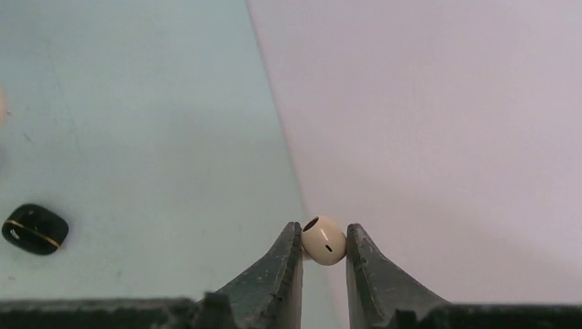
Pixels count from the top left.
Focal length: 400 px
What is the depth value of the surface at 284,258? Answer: 105 mm
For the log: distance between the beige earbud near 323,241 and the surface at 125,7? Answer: 590 mm
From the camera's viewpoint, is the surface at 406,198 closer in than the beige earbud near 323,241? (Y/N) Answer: N
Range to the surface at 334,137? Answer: 737 mm
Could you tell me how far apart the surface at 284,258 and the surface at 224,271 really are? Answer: 509 mm
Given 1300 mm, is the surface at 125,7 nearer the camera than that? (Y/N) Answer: Y
